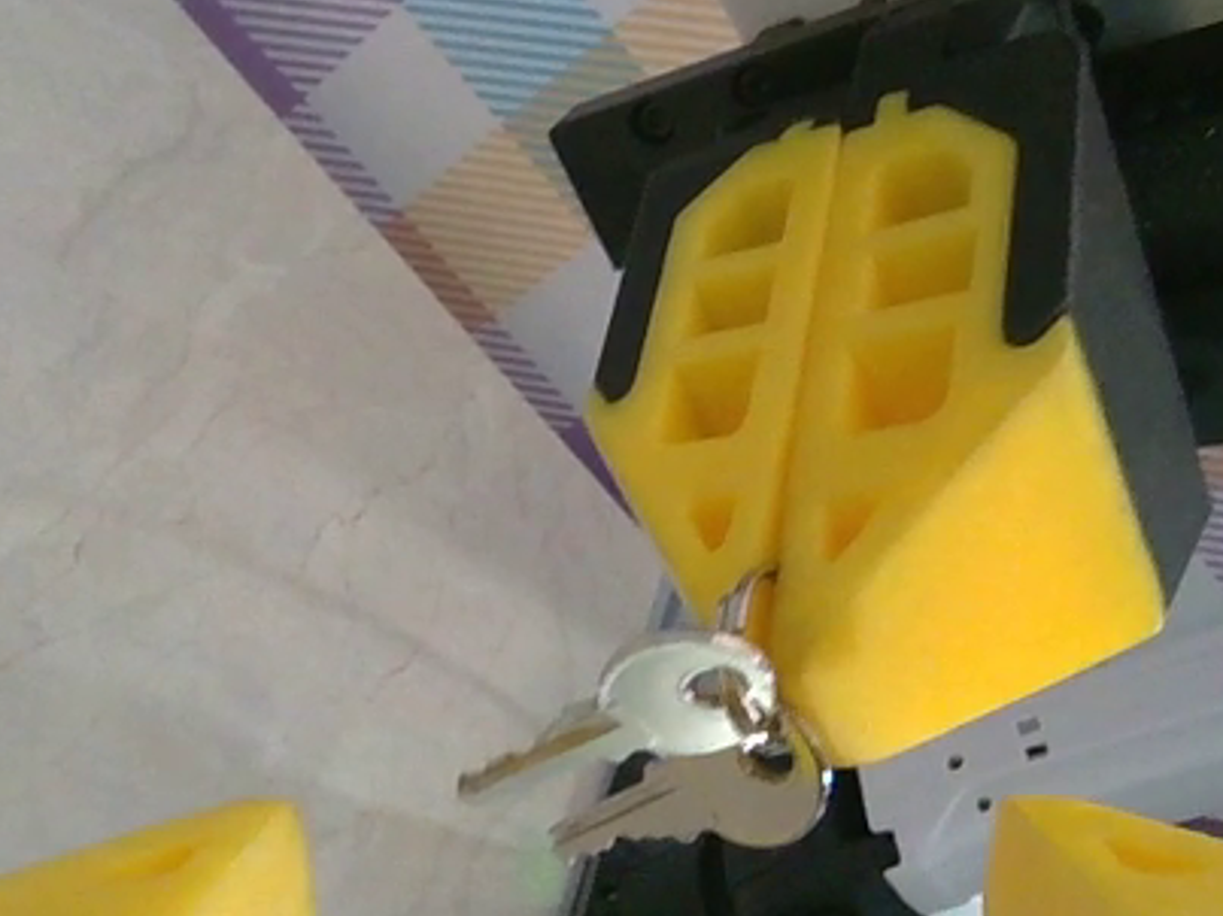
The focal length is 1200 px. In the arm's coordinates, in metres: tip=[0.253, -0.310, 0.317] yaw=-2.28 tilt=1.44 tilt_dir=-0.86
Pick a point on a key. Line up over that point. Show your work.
Key: at (660, 702)
Spot straight below the gripper: below the image
Offset right in the image ≈ -0.002 m
Offset up in the image ≈ 0.013 m
Image right, in the arm's axes = (cos(yaw), sin(yaw)) = (cos(-2.28), sin(-2.28)) = (-0.651, -0.759)
Image up, in the arm's axes = (-sin(yaw), cos(yaw)) = (0.759, -0.651)
Move = offset right × image right + offset up × image up = -0.002 × (-0.651, -0.759) + 0.013 × (0.759, -0.651) = (0.011, -0.007) m
New position = tip + move = (0.253, -0.310) + (0.011, -0.007) = (0.264, -0.317) m
Length of the move = √(0.011² + (-0.007)²) = 0.013 m
Lined up already (within 0.02 m)? 0.013 < 0.02, so yes
